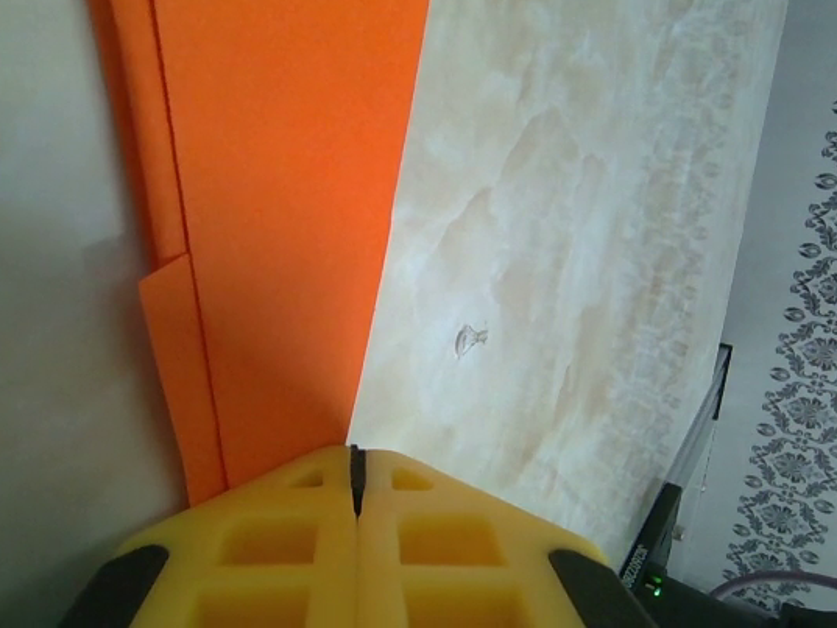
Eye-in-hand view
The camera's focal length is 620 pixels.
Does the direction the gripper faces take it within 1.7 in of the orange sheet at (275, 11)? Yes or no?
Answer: No.
